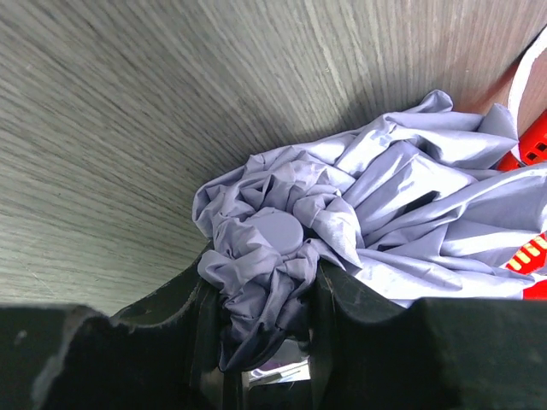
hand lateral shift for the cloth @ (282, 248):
right by 0.6 cm
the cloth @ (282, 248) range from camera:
10.4 cm
